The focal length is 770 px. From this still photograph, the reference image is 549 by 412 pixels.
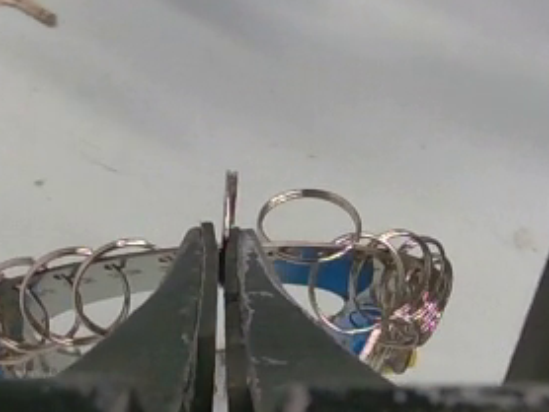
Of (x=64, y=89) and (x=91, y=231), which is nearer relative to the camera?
(x=91, y=231)

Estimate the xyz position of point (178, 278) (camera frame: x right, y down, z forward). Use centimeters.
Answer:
(-1.4, 1.1, 11.6)

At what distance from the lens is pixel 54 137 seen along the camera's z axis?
1.316 feet

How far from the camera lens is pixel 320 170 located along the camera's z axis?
422 millimetres

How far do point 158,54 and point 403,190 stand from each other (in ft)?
0.517

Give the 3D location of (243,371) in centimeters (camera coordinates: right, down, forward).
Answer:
(-0.3, 1.8, 8.4)

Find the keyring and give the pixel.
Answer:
(36, 294)

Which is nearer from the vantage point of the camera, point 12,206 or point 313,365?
point 313,365

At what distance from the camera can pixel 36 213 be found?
38.0 centimetres

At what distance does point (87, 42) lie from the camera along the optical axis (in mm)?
431

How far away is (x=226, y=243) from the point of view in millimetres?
138

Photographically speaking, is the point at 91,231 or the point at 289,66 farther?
the point at 289,66

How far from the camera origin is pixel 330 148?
1.407 ft

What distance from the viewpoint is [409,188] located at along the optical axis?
1.404ft

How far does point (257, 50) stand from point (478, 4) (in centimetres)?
15.5

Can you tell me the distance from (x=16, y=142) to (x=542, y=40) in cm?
33.0

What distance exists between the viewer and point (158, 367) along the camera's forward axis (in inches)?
3.30

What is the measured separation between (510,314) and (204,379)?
0.355m
